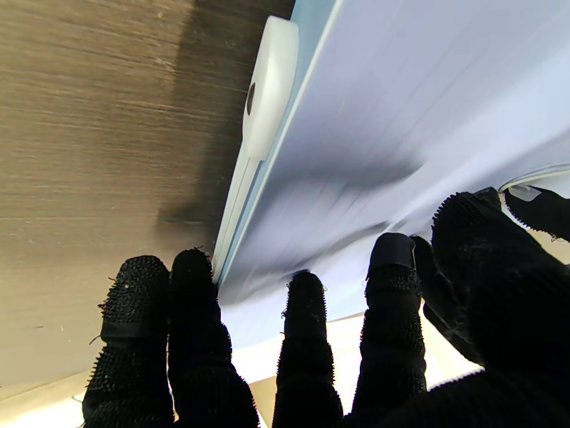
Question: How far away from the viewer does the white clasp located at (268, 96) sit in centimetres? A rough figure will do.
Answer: 7

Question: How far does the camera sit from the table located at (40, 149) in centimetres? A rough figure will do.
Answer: 9

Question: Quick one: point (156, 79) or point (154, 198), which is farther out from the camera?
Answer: point (154, 198)

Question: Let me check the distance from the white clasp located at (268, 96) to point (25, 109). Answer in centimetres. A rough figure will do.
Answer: 6

